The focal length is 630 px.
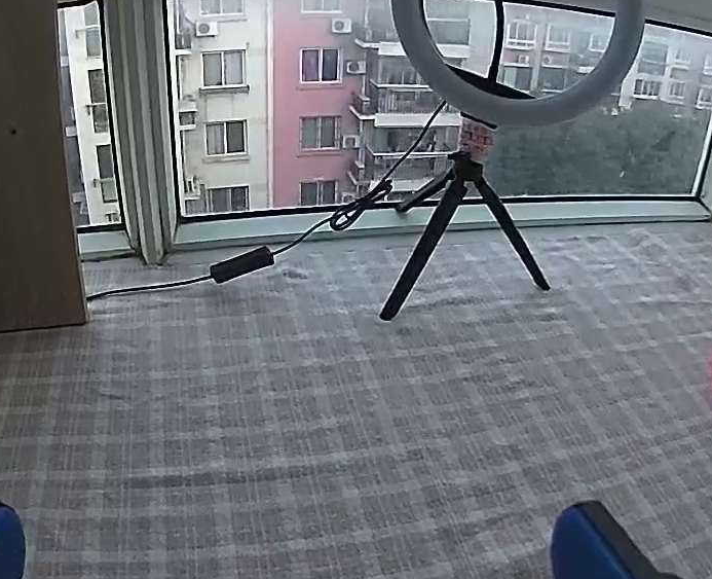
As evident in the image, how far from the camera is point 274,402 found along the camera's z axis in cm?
56.0

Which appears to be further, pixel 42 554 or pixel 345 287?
pixel 345 287

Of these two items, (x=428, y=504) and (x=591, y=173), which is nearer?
(x=428, y=504)

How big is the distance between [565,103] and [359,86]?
0.946ft

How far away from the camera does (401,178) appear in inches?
34.12

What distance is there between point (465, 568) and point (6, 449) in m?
0.392

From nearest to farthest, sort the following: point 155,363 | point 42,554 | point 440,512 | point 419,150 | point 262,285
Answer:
point 42,554, point 440,512, point 155,363, point 262,285, point 419,150

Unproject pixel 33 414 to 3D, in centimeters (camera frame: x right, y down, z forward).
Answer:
(-29.2, 11.3, 51.6)

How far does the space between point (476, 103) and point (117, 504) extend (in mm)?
510

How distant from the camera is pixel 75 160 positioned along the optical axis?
0.717 m

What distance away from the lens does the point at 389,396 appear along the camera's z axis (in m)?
0.579

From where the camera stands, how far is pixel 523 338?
2.211 ft

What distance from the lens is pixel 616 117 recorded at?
0.908m

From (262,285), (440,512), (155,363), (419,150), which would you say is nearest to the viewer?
(440,512)

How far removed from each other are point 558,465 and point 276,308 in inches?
13.47

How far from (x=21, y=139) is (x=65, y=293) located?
6.74 inches

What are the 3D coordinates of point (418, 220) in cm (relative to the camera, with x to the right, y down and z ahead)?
(8.7, -9.5, 87.2)

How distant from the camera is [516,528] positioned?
18.07 inches

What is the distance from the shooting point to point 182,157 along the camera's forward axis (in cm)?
76.9

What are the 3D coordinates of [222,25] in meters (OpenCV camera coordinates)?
(-0.151, -0.315, 0.695)

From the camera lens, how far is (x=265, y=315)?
2.219ft

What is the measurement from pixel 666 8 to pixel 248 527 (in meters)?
0.816

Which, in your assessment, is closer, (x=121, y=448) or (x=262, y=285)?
(x=121, y=448)
